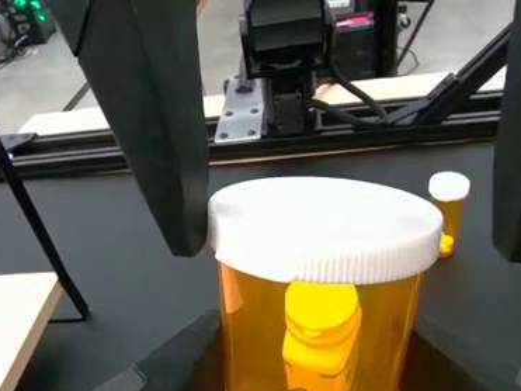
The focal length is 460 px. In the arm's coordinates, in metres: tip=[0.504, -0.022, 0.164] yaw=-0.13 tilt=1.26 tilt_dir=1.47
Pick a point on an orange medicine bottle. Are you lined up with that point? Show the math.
Orange medicine bottle: at (319, 350)
Where the gripper would land if lowered straight down: (307, 337)
Error right in the picture ≈ 0.002 m
Error up in the picture ≈ -0.022 m
Picture right, in the arm's axes = (cos(yaw), sin(yaw)) = (cos(-0.13), sin(-0.13)) = (0.992, -0.130)
Picture up, in the arm's axes = (-sin(yaw), cos(yaw)) = (0.130, 0.992)
Move = error right × picture right + error up × picture up = 0.002 × (0.992, -0.130) + (-0.022) × (0.130, 0.992) = (-0.001, -0.022) m
Target = tip + move = (0.504, -0.022) + (-0.001, -0.022) = (0.503, -0.044) m
Length of the move = √((-0.001)² + (-0.022)²) = 0.022 m
Lined up (within 0.02 m)? 0.022 ≥ 0.02, so no
